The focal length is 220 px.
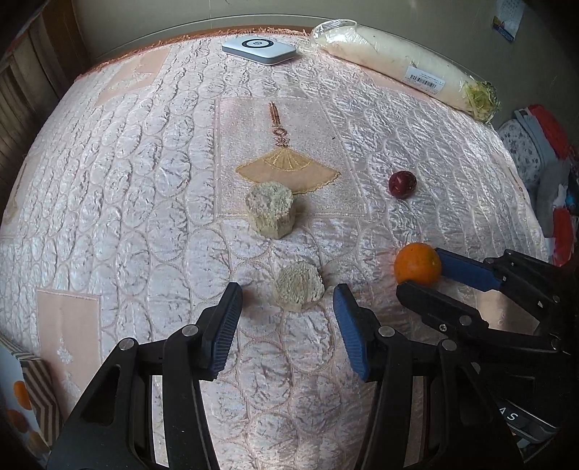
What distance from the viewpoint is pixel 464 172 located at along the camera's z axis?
7.47 inches

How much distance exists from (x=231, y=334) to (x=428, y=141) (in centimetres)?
26.0

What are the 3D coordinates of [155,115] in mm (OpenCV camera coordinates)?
(-132, -123, 172)

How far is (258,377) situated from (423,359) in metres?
0.090

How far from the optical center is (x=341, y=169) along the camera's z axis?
0.167 meters

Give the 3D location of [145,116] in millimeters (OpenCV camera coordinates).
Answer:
(-146, -124, 172)

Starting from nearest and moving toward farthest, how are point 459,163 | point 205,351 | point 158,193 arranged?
point 205,351 → point 158,193 → point 459,163

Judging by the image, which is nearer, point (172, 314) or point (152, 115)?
point (172, 314)

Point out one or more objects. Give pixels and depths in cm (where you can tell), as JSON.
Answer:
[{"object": "patterned box", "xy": [25, 394]}, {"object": "larger beige chunk", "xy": [270, 210], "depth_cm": 12.6}]

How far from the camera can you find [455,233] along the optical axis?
158 millimetres

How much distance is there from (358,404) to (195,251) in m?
0.145

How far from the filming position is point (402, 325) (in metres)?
0.128

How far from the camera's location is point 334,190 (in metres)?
0.158

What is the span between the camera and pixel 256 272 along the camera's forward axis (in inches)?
5.22

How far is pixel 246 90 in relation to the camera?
0.633 feet

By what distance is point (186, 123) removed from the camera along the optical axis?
0.560 ft

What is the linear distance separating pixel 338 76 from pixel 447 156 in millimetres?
163

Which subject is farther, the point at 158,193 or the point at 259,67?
the point at 259,67
